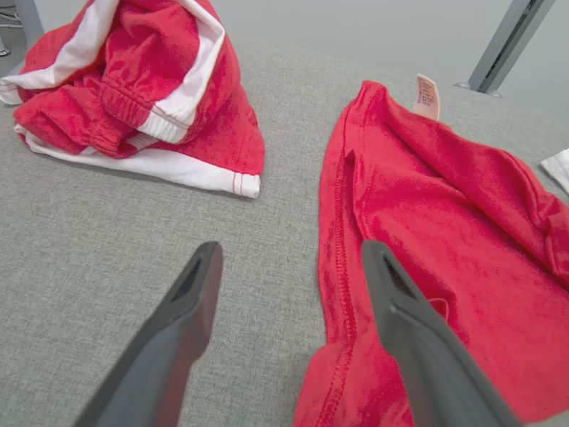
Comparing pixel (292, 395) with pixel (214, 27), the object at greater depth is pixel (214, 27).
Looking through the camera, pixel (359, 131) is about 28.2 centimetres away.
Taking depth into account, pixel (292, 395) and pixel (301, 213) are 10.5 centimetres apart.
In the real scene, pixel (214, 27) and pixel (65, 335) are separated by 17.4 centimetres, point to point.
